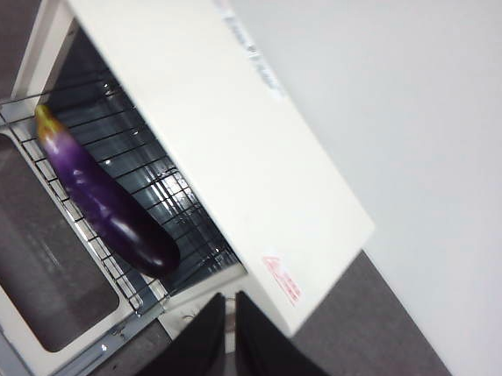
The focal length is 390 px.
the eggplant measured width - 43 mm
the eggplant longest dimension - 185 mm
